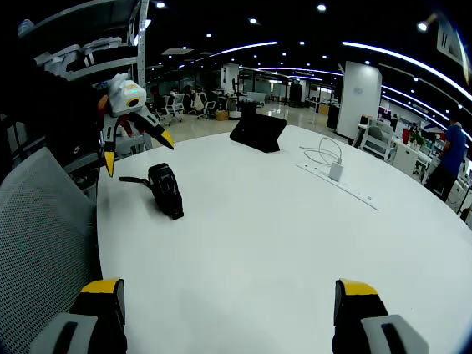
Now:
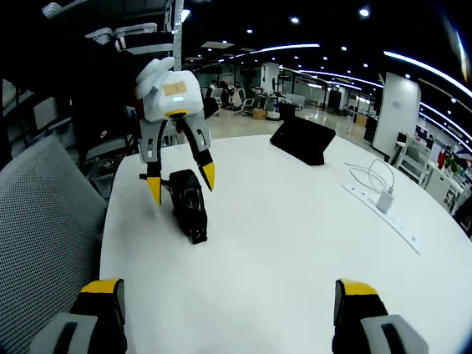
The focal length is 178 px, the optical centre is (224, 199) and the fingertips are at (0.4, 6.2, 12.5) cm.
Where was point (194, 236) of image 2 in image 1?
[173, 214]
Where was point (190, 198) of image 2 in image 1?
[167, 182]
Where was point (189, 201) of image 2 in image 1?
[166, 185]
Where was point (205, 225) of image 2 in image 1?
[180, 204]
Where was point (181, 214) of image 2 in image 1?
[161, 198]
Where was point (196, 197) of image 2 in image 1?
[172, 181]
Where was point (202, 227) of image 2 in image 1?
[179, 205]
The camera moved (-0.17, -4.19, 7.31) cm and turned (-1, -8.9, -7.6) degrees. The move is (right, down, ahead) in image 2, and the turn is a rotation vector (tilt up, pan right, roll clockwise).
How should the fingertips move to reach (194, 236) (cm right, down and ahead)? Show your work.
Same point in image 1: (173, 214)
Lens distortion: small
Without the rotation = (173, 214) rotated by (1, 8.9, 7.6) degrees = (201, 206)
Parallax in y = 206 − 236 = -30 px
Pixels from centre = 206 − 199 = 7 px
Depth = (focal length × move down − pixels from centre × move ahead) / parallax = (178 × (-4.19) − 7 × 7.31) / (-30) = (-745.82 − 51.17) / (-30) = -796.99 / (-30) = 26.6 cm
Right of the camera ≈ -4.5 cm
Down from the camera ≈ 5.7 cm
Offset = (right, down, depth) − fingertips = (-4.5, 5.7, 26.6) − (0.4, 6.2, 12.5) = (-4.9, -0.5, 14.1) cm
Between the fingers? no
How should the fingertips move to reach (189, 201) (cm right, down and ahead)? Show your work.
Same point in image 1: (166, 185)
Lens distortion: too large to triangulate
Estimated depth ≈ 25.2 cm
Right of the camera ≈ -5.1 cm
Down from the camera ≈ 0.4 cm
Offset = (right, down, depth) − fingertips = (-5.1, 0.4, 25.2) − (0.4, 6.2, 12.5) = (-5.5, -5.8, 12.7) cm
Between the fingers? no
